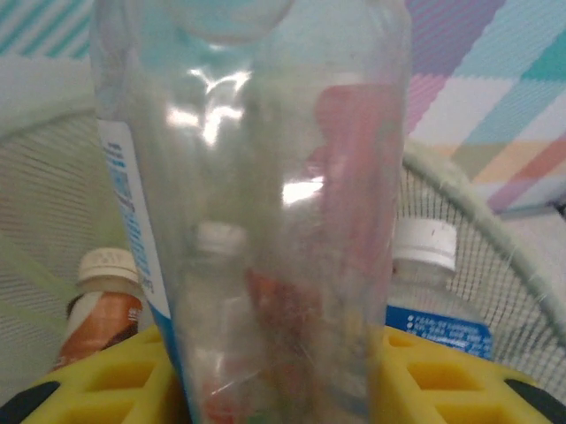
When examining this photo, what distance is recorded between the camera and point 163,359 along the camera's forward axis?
0.234ft

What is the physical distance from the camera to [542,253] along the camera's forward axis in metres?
0.578

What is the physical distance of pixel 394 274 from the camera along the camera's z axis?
162mm

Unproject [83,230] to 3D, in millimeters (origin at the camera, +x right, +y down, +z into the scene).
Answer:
(-102, 9, 181)

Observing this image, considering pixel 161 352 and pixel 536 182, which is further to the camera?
pixel 536 182

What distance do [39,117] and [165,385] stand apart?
4.80 inches

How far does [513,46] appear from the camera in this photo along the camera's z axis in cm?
29.8

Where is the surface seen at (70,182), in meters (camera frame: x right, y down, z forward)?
(-0.095, -0.014, 0.158)

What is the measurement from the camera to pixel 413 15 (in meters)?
0.244

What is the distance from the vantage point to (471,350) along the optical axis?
131 mm

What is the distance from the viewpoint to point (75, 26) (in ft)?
0.615

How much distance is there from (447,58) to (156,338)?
312mm

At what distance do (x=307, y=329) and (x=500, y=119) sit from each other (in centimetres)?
42.7

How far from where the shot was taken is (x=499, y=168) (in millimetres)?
489

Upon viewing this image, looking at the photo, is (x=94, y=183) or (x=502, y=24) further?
(x=502, y=24)

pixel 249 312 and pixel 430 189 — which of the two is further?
pixel 430 189

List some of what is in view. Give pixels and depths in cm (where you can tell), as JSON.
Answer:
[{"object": "brown bottle", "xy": [104, 304], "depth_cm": 17.7}, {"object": "blue-labelled bottle", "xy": [433, 300], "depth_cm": 14.0}, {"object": "clear bottle", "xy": [257, 177]}]

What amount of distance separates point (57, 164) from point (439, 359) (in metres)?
0.158
